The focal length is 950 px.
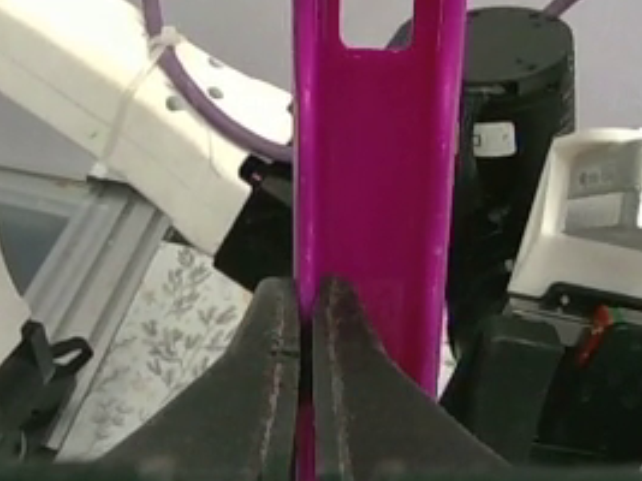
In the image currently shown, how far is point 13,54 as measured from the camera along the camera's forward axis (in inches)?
15.10

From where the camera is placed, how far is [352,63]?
0.12 m

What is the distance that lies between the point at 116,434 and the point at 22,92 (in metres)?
0.40

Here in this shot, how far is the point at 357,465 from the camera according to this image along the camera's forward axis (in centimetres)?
7.9

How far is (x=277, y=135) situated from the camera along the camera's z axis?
0.39 metres

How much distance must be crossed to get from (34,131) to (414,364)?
81.1cm

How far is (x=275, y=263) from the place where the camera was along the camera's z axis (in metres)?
0.38

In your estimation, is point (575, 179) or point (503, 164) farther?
point (503, 164)

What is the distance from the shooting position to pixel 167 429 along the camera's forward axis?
0.09 m

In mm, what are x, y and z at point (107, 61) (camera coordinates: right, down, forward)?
(-86, -73, 378)

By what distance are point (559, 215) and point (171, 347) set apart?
56.7cm

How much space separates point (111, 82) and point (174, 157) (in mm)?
39

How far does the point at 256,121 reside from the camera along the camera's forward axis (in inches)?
15.25

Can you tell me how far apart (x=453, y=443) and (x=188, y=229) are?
317 mm

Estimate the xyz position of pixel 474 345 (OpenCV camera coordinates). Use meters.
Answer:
(0.044, 0.029, 0.271)

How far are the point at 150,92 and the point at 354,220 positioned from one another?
0.859ft

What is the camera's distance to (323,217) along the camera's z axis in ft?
0.44

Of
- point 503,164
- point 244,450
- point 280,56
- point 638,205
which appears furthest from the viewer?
point 280,56

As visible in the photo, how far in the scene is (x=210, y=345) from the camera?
2.627ft

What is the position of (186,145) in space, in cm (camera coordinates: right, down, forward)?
(-5.4, -3.8, 37.5)

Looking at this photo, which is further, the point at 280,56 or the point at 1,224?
the point at 1,224

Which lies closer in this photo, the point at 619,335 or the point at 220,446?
the point at 220,446

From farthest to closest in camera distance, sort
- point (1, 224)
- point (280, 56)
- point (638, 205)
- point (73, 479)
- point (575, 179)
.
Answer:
1. point (1, 224)
2. point (280, 56)
3. point (575, 179)
4. point (638, 205)
5. point (73, 479)
